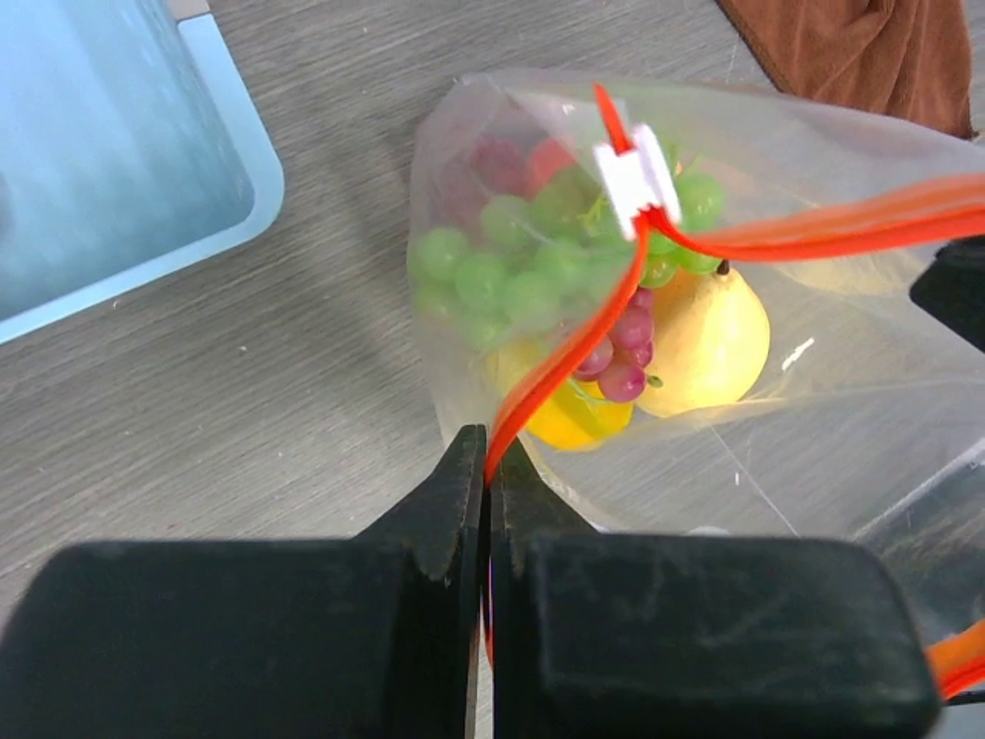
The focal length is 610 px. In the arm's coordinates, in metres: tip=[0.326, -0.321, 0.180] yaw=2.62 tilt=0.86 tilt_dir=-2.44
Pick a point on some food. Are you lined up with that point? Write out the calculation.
Food: at (710, 316)
Going straight down, the gripper lands at: (369, 378)
Gap right in the image ~ 0.134 m
Gap up in the image ~ 0.031 m
Image right, in the arm's axes = (cos(yaw), sin(yaw)) = (cos(2.62), sin(2.62)) = (-0.867, 0.498)
Image up, in the arm's axes = (-sin(yaw), cos(yaw)) = (-0.498, -0.867)
Move = gap right * image right + gap up * image up = 0.134 * (-0.867, 0.498) + 0.031 * (-0.498, -0.867) = (-0.132, 0.040) m
Target = tip + move = (0.326, -0.321) + (-0.132, 0.040) = (0.194, -0.281) m
Distance to move = sqrt((-0.132)**2 + 0.040**2) = 0.138 m
Lined up (within 0.02 m)? 0.138 >= 0.02, so no
